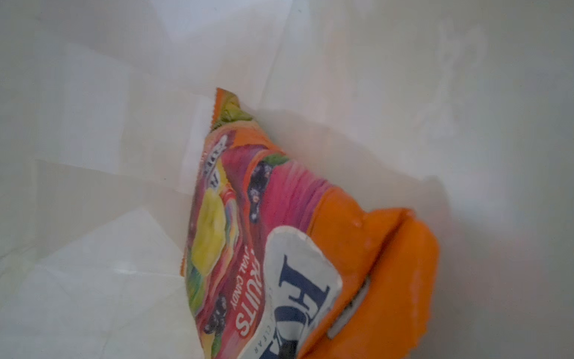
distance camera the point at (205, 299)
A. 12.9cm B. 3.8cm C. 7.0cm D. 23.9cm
A. 12.9cm
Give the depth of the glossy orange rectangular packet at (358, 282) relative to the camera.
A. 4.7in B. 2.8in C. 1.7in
B. 2.8in
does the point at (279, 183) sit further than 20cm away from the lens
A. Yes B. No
B. No
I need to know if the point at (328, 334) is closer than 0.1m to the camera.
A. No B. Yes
B. Yes
